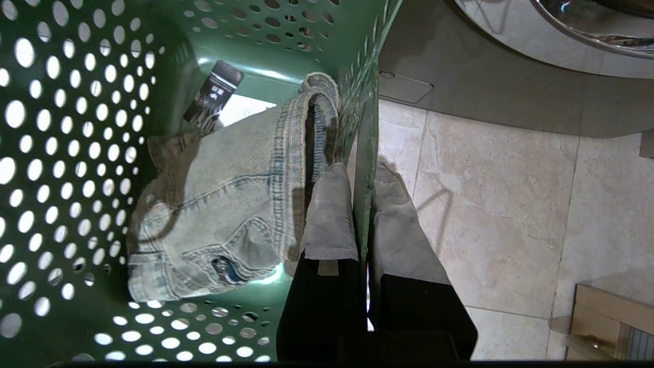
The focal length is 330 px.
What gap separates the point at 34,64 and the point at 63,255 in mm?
112

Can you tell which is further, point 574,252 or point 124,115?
point 574,252

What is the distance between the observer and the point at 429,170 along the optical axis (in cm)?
70.7

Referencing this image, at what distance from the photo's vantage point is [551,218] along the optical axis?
71.1 centimetres

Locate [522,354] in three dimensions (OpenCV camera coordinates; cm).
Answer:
(41.5, 35.7, 69.2)

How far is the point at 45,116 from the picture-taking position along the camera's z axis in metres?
0.18

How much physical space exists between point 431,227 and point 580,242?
0.33 metres

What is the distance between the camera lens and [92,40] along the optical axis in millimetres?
204

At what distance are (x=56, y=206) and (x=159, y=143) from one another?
107 millimetres

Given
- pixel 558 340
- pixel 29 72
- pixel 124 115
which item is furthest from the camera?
pixel 558 340

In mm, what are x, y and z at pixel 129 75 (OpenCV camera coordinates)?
(-145, -81, 243)

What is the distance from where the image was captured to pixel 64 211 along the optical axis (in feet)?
0.66

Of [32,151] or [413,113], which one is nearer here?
[32,151]

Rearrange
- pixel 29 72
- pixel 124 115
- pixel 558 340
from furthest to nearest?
pixel 558 340 > pixel 124 115 > pixel 29 72

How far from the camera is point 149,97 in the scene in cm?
27.2

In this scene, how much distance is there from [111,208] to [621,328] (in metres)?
0.81

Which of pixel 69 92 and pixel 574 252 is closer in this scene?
pixel 69 92

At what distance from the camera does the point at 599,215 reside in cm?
71.4

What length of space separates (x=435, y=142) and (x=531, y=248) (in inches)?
12.19

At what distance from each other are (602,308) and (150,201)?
0.80 m

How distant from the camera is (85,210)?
0.22 metres

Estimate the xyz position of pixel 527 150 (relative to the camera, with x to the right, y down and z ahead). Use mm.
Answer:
(436, -76, 714)

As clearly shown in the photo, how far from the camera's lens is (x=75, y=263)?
21.6 centimetres
